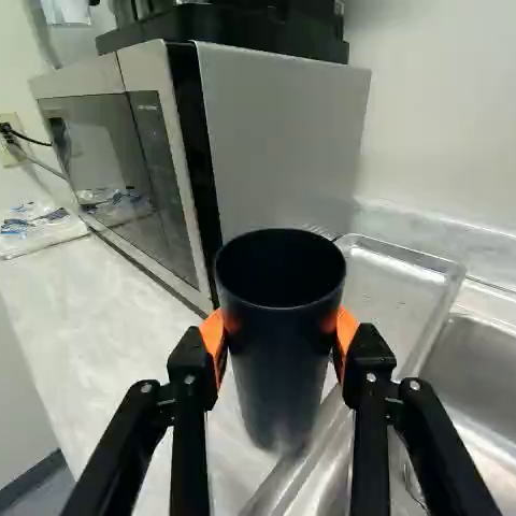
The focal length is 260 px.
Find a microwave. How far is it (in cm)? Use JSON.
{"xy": [192, 144], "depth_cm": 23.5}
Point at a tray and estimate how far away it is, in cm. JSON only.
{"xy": [400, 289], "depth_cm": 44.4}
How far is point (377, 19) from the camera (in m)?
0.435
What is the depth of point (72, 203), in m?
0.683
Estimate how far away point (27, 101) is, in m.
0.567
